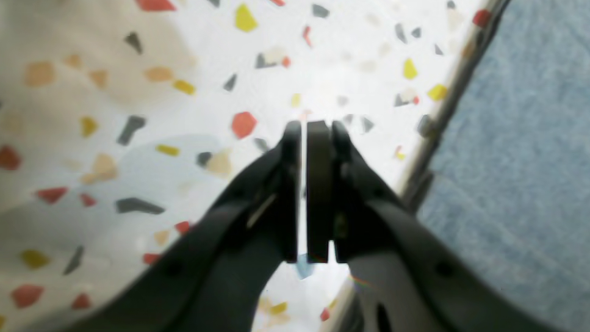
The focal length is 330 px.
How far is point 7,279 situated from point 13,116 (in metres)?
0.066

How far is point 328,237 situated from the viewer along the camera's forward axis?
0.326ft

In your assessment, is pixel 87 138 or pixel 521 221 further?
pixel 521 221

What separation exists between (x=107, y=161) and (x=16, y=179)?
0.032 m

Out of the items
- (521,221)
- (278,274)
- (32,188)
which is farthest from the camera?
(521,221)

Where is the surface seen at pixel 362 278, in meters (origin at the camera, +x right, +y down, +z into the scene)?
(0.019, 0.031, 0.091)

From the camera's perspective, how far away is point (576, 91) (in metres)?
0.246

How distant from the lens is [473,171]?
0.726 feet

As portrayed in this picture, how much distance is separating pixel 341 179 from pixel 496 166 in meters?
0.186

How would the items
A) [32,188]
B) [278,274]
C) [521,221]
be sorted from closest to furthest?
[32,188] < [278,274] < [521,221]

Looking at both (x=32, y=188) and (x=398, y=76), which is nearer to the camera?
(x=32, y=188)

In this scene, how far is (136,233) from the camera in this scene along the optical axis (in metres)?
0.159

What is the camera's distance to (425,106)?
20.5 cm

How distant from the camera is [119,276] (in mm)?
157

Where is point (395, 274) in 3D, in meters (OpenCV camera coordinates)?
(0.021, 0.023, 0.069)

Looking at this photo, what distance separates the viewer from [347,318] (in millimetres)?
199

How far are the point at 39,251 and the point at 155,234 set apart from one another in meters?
0.045

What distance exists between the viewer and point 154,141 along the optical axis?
0.517 ft

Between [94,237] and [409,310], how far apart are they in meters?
0.142

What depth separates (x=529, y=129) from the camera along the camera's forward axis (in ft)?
0.770

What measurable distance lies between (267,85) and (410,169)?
0.338 feet

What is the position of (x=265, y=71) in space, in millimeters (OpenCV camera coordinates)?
(-15, -49, 172)

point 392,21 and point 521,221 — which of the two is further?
point 521,221
